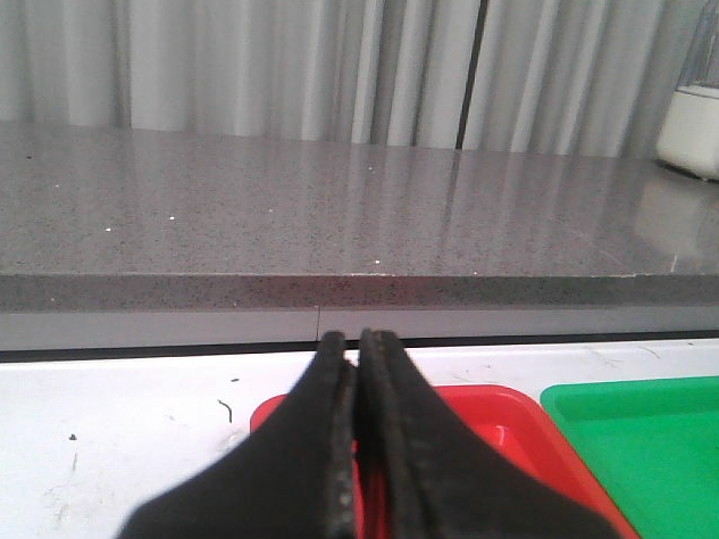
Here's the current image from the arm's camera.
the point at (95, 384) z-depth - 21.2 in
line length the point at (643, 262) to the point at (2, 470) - 27.9 in
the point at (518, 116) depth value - 49.4 in
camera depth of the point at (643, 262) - 28.0 in
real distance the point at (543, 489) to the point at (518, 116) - 50.8 in
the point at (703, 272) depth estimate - 27.4 in
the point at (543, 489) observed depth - 2.7 in
